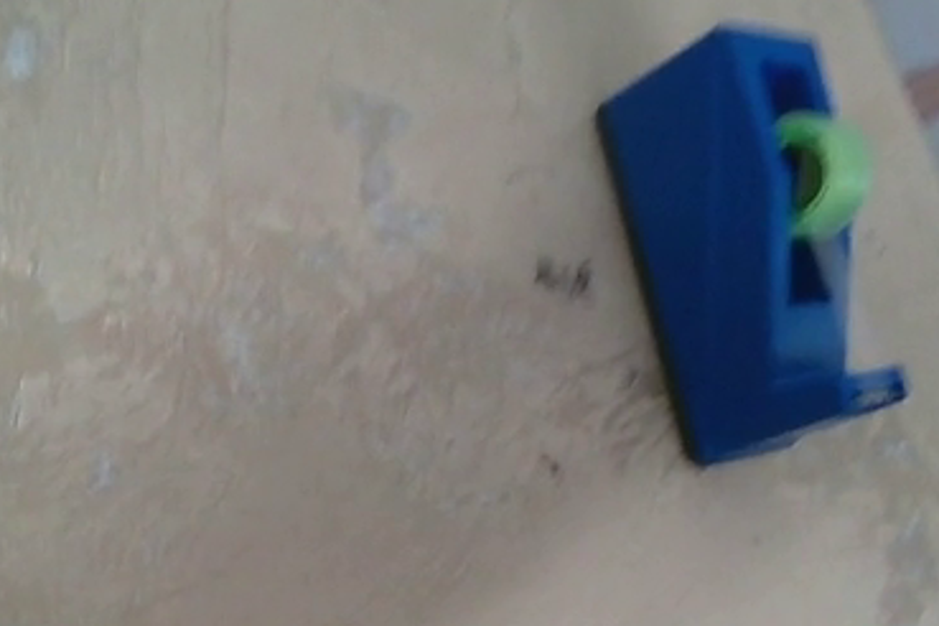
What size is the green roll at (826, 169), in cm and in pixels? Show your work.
Real span ≈ 4.3 cm
Endpoints: (817, 113), (837, 231)
Span in pixels = sqrt((837 - 817)^2 + (231 - 113)^2) = 120 px
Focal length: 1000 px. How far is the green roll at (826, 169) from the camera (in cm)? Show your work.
Depth = focal length * real span / span in pixels = 1000 * 4.3 / 120 = 35.8 cm
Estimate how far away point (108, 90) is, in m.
0.28
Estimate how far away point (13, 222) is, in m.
0.26
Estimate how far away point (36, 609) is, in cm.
24.4
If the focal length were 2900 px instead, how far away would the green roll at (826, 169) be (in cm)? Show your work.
Depth = focal length * real span / span in pixels = 2900 * 4.3 / 120 = 103.9 cm
